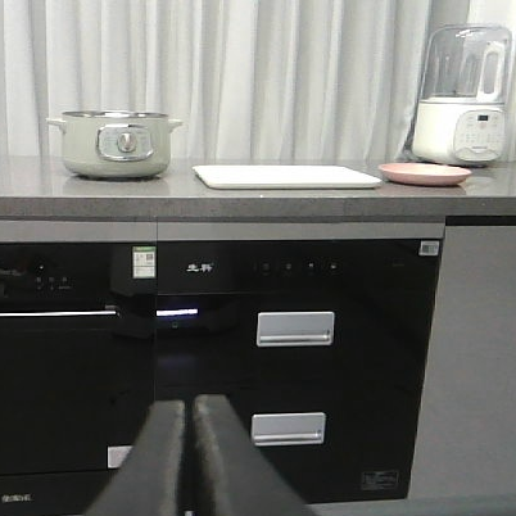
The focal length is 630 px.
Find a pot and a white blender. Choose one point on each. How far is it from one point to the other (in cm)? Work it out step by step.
Pot: pixel (105, 144), depth ~ 131.2 cm
White blender: pixel (460, 116), depth ~ 164.5 cm
Gap across the image ~ 88.4 cm
Depth gap = 164.5 - 131.2 = 33.3 cm
Total distance = sqrt(gap across the image**2 + depth gap**2) = sqrt(88.4**2 + 33.3**2) = 94.5 cm
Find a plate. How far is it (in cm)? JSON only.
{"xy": [422, 173], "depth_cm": 134.6}
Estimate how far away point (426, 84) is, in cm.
179.7
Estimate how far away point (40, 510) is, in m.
1.380
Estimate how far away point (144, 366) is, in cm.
130.4
